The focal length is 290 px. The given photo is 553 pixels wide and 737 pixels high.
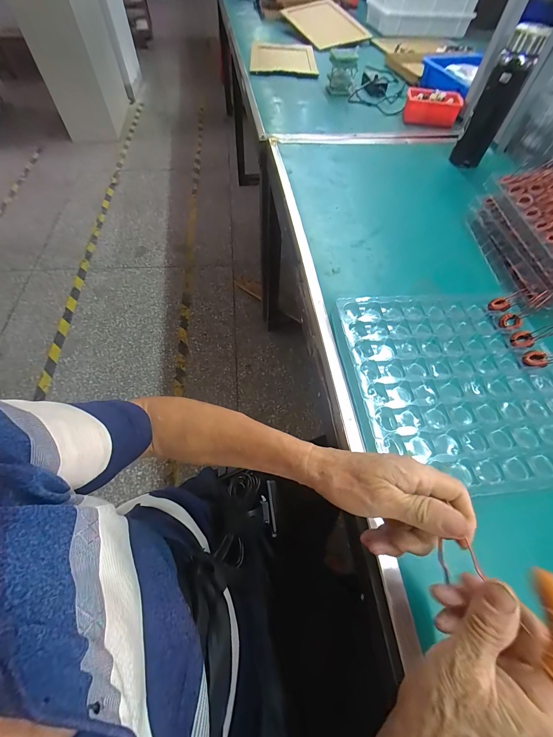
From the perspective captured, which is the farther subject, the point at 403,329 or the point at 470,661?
the point at 403,329

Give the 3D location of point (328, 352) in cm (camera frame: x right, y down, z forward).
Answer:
(7.3, -2.3, 41.3)

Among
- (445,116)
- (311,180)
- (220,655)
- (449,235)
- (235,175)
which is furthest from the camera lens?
(235,175)

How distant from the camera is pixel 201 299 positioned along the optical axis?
4.695 feet

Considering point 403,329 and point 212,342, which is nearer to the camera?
point 403,329

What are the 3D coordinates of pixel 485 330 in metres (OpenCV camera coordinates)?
(0.312, -0.057, 0.434)

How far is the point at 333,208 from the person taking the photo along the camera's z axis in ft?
1.980

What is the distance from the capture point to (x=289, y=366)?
1238 mm

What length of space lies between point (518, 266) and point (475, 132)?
0.425m

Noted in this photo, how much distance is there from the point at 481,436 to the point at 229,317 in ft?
3.792

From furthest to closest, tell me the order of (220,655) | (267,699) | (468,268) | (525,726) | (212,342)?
(212,342)
(468,268)
(267,699)
(220,655)
(525,726)

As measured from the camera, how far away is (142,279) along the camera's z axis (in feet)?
4.859

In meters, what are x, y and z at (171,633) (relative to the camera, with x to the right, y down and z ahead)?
(-0.086, 0.217, 0.238)

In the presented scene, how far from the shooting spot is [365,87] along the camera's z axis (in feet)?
3.071

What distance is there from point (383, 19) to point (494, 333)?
76.93 inches

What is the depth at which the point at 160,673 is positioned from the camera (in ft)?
0.713

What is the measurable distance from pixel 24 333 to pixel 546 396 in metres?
1.743

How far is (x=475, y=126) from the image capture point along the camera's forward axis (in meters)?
0.672

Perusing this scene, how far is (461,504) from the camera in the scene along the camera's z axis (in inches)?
8.89

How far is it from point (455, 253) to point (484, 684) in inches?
23.58

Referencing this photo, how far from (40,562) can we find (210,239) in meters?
1.684

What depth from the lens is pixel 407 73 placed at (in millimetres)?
1183
